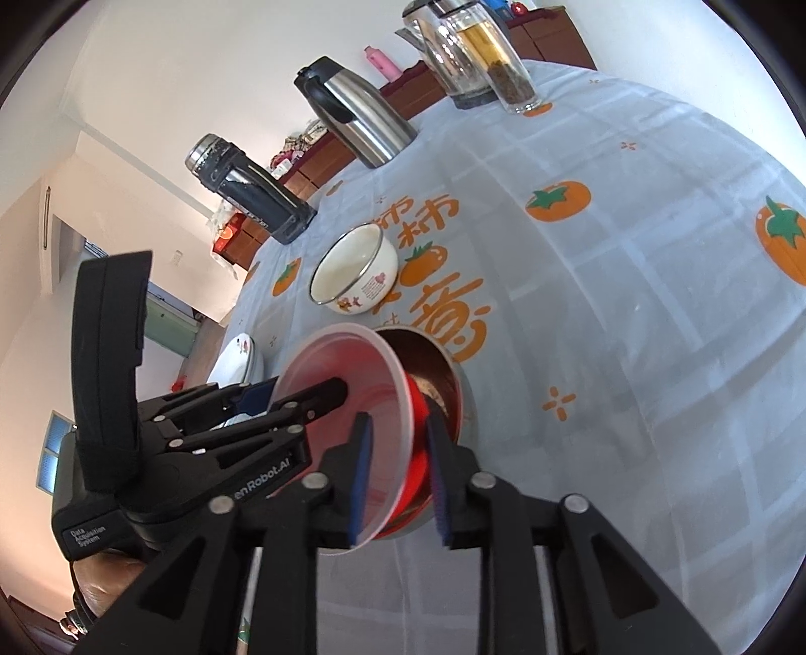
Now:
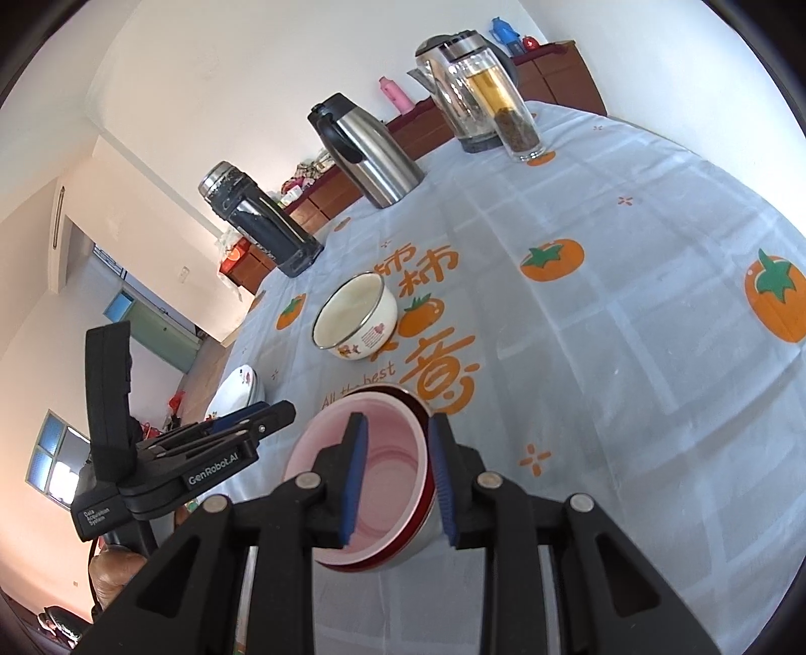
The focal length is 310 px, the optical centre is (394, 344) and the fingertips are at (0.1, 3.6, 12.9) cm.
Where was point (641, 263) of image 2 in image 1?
[650, 202]
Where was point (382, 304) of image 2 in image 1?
[381, 253]
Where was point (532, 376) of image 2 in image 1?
[548, 315]
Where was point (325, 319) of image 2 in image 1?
[322, 275]
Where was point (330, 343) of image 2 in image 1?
[329, 297]
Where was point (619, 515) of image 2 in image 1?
[653, 461]
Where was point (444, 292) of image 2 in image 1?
[446, 239]
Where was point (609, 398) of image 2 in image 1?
[633, 335]
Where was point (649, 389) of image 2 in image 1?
[673, 326]
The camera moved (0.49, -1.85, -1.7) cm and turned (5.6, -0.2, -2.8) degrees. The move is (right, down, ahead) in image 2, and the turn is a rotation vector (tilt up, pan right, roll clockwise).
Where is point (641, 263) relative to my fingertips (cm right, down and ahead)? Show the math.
In image 1: (650, 202)
Lens distortion: too large to triangulate
Depth: about 18.5 cm
Right of the camera: about 20.1 cm
Down from the camera: about -6.6 cm
Offset = (right, down, depth) - fingertips = (20.1, -6.6, 18.5) - (0.1, 3.6, 12.9) = (20.0, -10.2, 5.6) cm
Between the fingers? no
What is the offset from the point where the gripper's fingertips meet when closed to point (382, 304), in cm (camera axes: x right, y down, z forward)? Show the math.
In image 1: (381, 253)
Lens distortion: too large to triangulate
Depth: about 30.6 cm
Right of the camera = (x - centre x) * depth / focal length = (382 - 394) * 30.6 / 310 = -1.2 cm
Down from the camera = (y - centre y) * depth / focal length = (304 - 344) * 30.6 / 310 = -3.9 cm
Offset = (right, down, depth) - fingertips = (-1.2, -3.9, 30.6) - (0.1, 3.6, 12.9) = (-1.3, -7.5, 17.7) cm
Between the fingers? no
